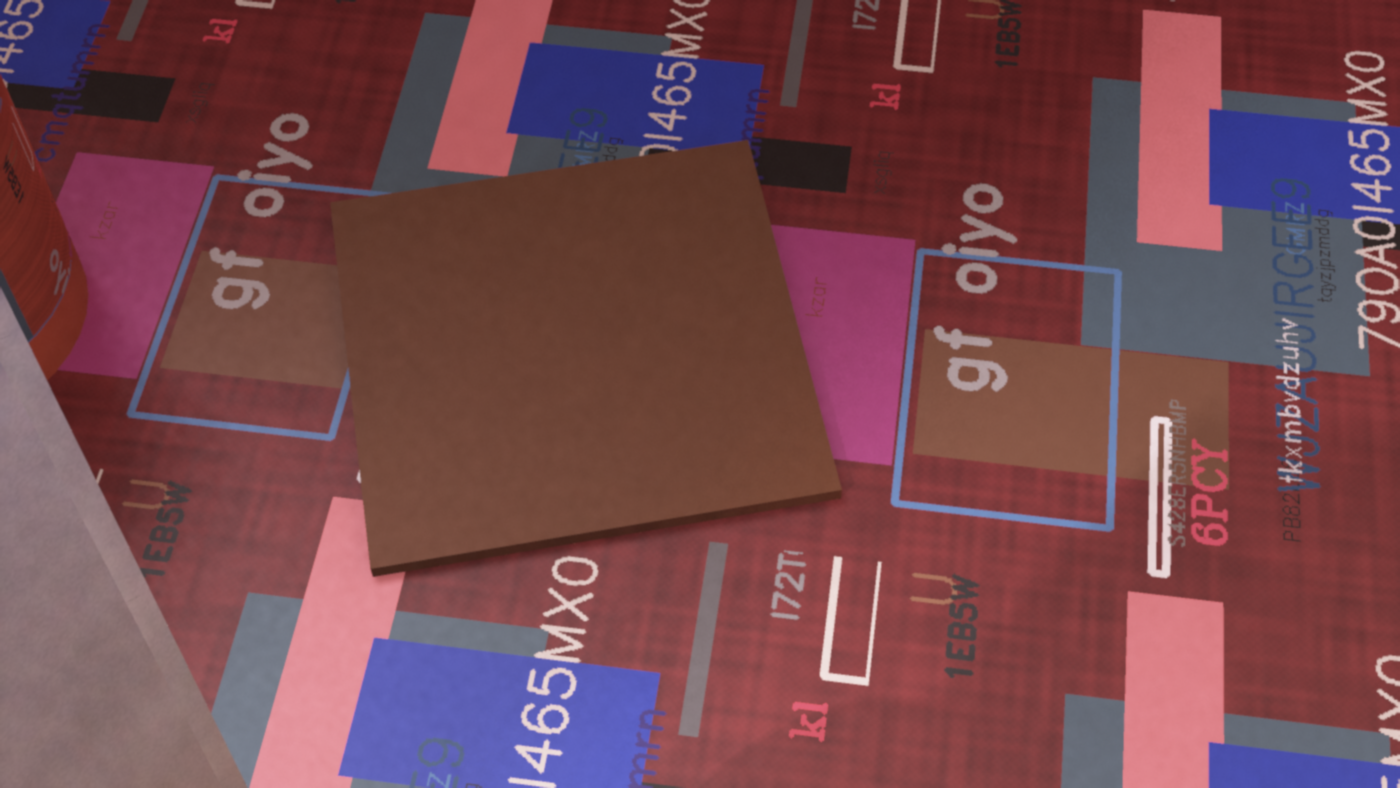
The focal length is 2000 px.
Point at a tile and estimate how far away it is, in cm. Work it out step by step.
Location: (573, 358)
Opposite edges: (351, 389), (794, 315)
Span in the image = sqrt((794 - 351)**2 + (389 - 315)**2) = 449 px
Physical span ~ 10.2 cm
Distance from the camera = focal length * physical span / span in the image = 2000 * 10.2 / 449 = 45.4 cm
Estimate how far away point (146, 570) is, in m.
0.430
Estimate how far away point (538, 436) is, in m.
0.444
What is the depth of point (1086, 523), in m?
0.434
